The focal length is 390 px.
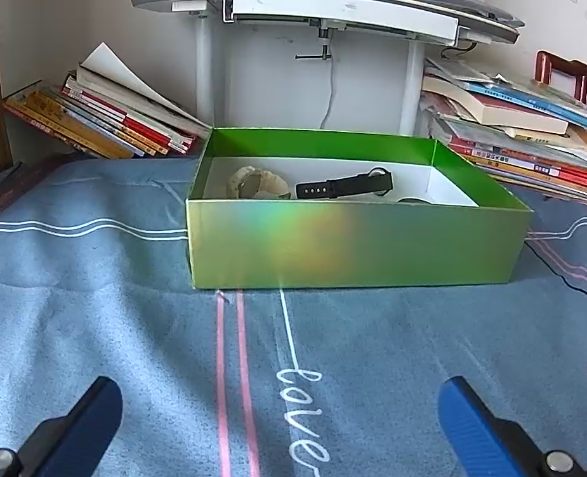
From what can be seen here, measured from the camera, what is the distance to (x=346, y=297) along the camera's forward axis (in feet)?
0.952

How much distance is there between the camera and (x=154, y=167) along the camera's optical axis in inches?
19.70

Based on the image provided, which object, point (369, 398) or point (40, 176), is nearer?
point (369, 398)

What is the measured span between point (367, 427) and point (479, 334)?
0.124 m

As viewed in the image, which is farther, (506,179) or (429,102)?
(429,102)

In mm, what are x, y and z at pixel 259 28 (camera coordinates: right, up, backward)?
(-54, 364, -602)

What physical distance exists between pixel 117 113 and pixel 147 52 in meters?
0.179

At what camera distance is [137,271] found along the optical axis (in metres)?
0.292

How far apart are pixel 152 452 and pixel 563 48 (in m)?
1.000

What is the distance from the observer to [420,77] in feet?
1.957

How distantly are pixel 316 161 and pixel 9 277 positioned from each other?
35.0 cm

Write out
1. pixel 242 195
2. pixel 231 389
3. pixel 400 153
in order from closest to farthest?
pixel 231 389 → pixel 242 195 → pixel 400 153

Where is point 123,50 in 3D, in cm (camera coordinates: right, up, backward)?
(-29.2, 33.6, -58.2)

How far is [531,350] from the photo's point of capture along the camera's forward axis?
0.244 m

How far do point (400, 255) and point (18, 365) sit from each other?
0.927ft

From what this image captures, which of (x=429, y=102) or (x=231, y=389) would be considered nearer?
(x=231, y=389)

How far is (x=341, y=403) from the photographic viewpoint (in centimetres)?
20.4

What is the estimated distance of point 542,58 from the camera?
0.651 metres

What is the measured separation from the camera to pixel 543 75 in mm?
665

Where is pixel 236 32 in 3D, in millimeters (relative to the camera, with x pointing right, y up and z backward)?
(-94, 356, -602)

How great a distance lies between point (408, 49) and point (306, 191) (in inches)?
14.21

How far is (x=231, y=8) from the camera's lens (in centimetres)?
35.1

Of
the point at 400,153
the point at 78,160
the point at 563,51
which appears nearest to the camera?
the point at 400,153
